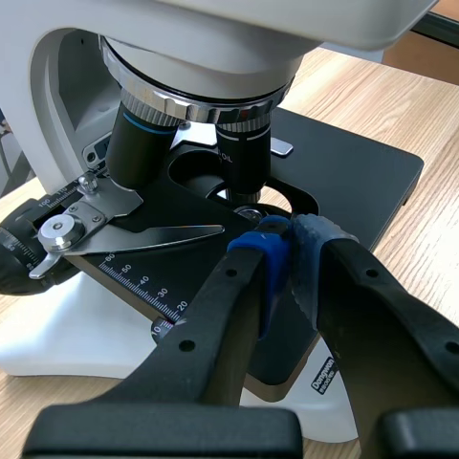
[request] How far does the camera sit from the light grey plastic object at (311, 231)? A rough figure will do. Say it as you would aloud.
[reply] Twelve centimetres
